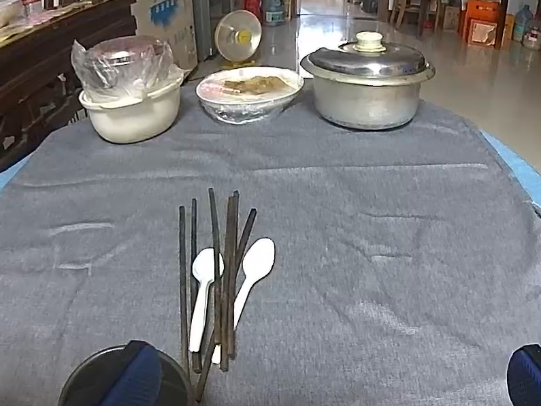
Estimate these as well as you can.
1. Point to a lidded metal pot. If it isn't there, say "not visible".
(369, 86)
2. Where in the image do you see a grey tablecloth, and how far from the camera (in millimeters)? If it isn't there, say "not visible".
(358, 287), 393 mm
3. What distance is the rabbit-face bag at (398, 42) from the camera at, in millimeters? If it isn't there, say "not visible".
not visible
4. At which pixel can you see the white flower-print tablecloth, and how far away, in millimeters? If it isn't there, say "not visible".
not visible
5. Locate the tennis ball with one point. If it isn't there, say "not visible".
not visible
